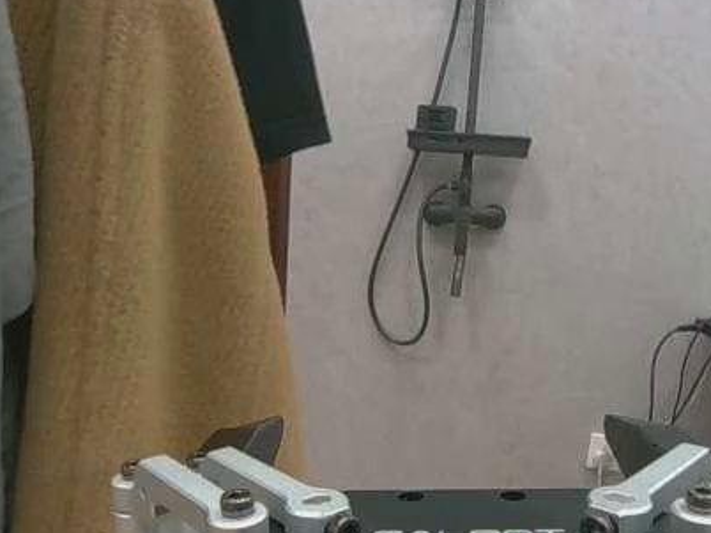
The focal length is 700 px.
The real-world distance between point (446, 71) and point (434, 158) is approximately 0.2 m.
The camera is separated from point (409, 238) by 1.7 m.
Straight-line distance, point (421, 434) to point (243, 287): 1.5 m.
From the lens, point (437, 188) is about 1.6 m away.
The estimated depth of point (434, 158) from the camera is 1.7 m.
The camera sees point (651, 25) at a depth of 1.5 m.
The distance from the camera to point (421, 434) is 1.7 m.
